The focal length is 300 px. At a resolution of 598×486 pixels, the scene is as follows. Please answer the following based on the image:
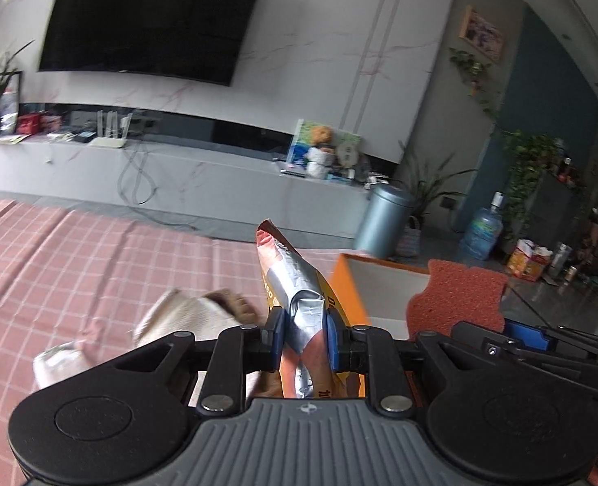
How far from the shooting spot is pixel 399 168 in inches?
77.56

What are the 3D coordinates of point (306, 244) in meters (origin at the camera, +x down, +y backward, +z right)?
(0.005, -1.652, 0.040)

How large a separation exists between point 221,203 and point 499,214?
2.217m

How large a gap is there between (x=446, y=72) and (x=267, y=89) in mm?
1254

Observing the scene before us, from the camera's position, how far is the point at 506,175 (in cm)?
220.1

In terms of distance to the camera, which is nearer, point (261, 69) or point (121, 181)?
point (121, 181)

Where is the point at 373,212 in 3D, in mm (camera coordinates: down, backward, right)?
(-164, -1626, 406)

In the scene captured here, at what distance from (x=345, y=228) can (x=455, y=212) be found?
3.787ft

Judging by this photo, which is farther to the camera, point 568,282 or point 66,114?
point 568,282

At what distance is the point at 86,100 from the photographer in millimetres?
1296

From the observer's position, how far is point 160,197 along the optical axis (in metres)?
1.455

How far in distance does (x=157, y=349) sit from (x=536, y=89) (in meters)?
3.113

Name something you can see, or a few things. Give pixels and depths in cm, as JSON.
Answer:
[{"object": "box", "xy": [352, 291], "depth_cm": 37.6}, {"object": "pink cloth", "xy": [81, 262], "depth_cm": 41.7}, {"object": "sponge", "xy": [456, 296], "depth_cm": 18.1}]

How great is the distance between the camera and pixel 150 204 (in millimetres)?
1457

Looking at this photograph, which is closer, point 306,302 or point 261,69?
point 306,302

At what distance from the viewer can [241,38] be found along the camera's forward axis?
4.180 ft

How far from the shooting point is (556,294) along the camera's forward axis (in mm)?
2098

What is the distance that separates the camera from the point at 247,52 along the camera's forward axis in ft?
4.623
